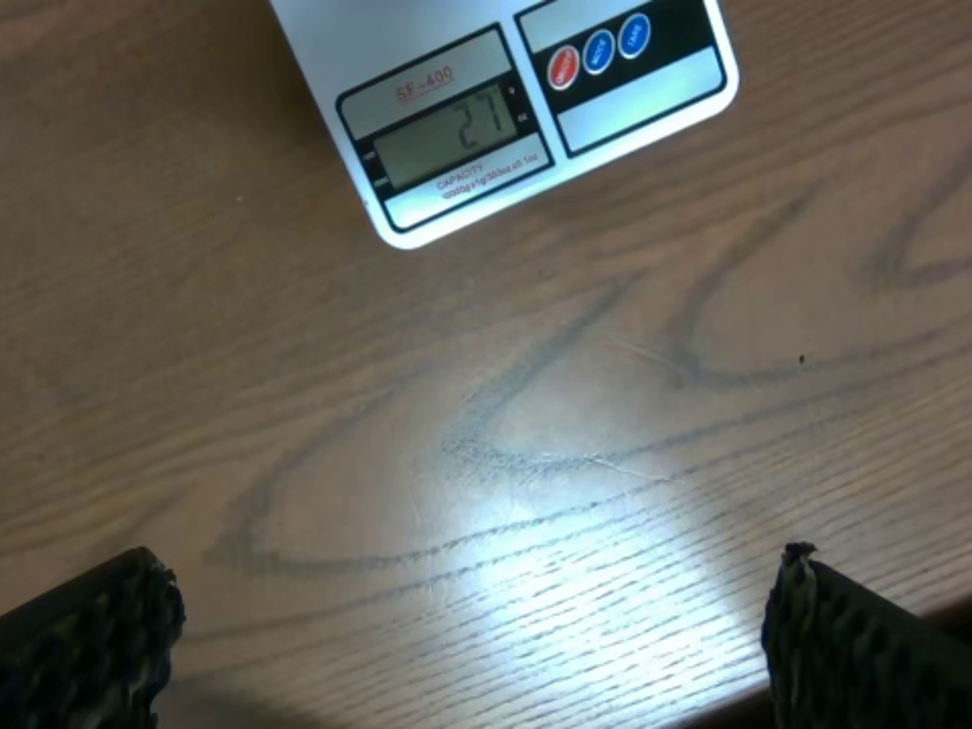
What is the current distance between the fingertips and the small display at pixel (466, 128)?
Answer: Approx. 19.5 cm
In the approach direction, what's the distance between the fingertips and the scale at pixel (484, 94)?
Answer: Approx. 19.3 cm
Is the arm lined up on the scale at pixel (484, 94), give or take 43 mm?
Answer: No
